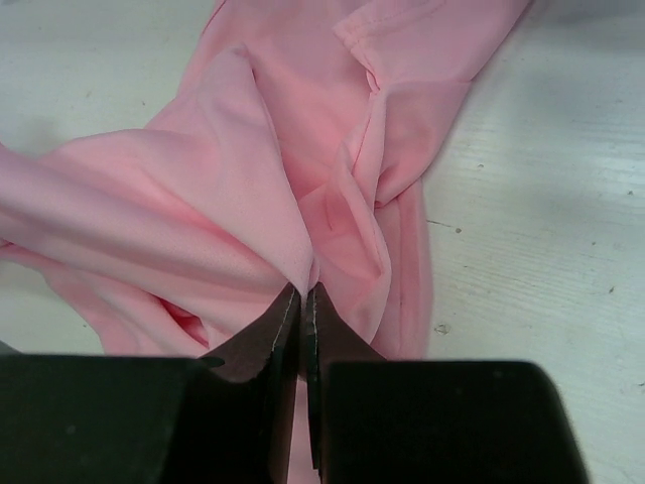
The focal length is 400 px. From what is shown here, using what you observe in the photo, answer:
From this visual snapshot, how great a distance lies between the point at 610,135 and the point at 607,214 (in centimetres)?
3.7

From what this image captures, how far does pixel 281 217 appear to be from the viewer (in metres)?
0.156

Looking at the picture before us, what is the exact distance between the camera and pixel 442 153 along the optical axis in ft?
0.659

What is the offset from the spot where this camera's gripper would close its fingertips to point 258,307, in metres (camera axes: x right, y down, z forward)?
(-0.021, 0.008, 0.017)

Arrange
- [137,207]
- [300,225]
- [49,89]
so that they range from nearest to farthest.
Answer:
1. [300,225]
2. [137,207]
3. [49,89]

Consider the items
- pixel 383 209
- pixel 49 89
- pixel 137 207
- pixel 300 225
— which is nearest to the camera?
pixel 300 225

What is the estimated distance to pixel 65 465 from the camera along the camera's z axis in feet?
0.095

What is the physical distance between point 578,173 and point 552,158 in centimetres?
1.3

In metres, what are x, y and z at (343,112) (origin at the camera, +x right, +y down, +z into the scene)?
(0.011, -0.076, 0.221)

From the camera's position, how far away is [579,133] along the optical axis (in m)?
0.180

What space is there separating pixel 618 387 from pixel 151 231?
7.84 inches

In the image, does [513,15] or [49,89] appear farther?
[49,89]

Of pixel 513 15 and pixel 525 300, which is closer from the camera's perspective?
pixel 525 300

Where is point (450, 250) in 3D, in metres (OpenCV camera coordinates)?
(0.061, 0.001, 0.188)

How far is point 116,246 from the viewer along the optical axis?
0.177 m

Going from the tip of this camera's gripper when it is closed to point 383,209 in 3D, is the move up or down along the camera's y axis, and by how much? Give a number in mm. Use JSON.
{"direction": "up", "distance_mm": 36}

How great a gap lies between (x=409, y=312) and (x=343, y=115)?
114mm

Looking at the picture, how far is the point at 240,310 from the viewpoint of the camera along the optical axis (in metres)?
0.170

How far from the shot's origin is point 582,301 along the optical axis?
0.164 m

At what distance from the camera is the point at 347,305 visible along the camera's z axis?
169mm

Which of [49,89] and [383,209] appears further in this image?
[49,89]

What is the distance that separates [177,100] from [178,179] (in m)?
0.106

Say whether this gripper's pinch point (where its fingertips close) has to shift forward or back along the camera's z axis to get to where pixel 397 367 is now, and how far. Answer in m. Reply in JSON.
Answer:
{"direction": "back", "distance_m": 0.115}

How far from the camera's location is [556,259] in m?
0.171

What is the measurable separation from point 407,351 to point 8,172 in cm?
20.5

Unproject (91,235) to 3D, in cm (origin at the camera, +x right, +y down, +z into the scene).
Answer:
(-10.6, -0.6, 17.9)

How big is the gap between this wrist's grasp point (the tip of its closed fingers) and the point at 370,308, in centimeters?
3.3
